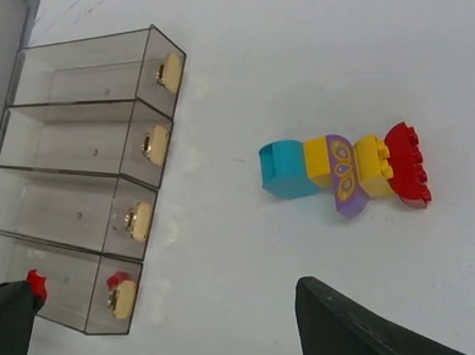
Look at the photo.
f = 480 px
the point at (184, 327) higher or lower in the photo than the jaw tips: lower
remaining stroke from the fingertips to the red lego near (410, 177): 17.6 cm
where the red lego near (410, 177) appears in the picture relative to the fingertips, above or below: above
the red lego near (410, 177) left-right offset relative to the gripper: right: 17.8 cm
